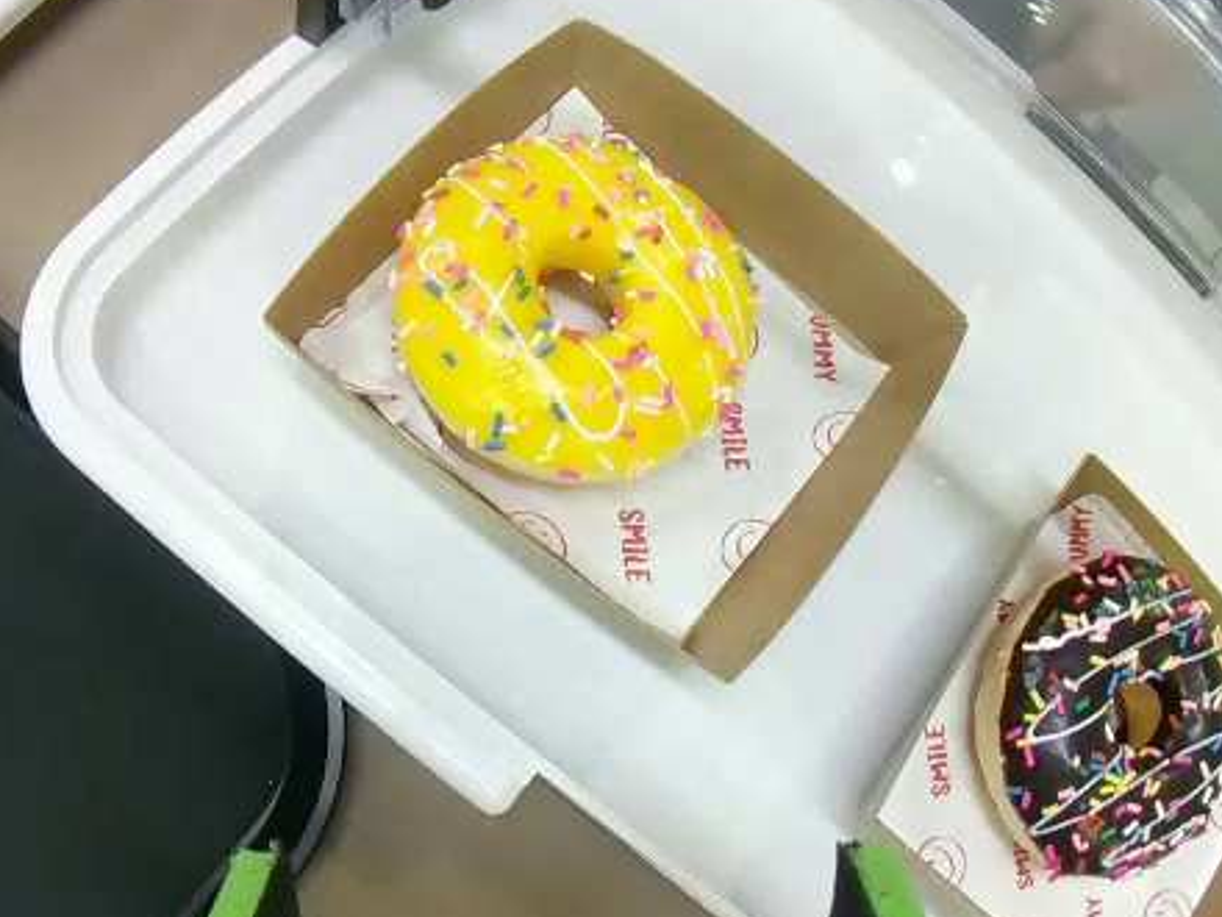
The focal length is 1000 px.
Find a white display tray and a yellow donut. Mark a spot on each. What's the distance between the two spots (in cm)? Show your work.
White display tray: at (465, 648), depth ≈ 24.6 cm
Yellow donut: at (559, 404), depth ≈ 23.1 cm
Difference in the image plane ≈ 6.2 cm
Depth difference = 24.6 - 23.1 = 1.5 cm
Distance = √(difference in the image plane² + depth difference²) = √(6.2² + 1.5²) = 6.4 cm
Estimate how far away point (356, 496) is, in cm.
24.9
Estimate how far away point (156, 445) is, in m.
0.231
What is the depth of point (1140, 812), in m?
0.234
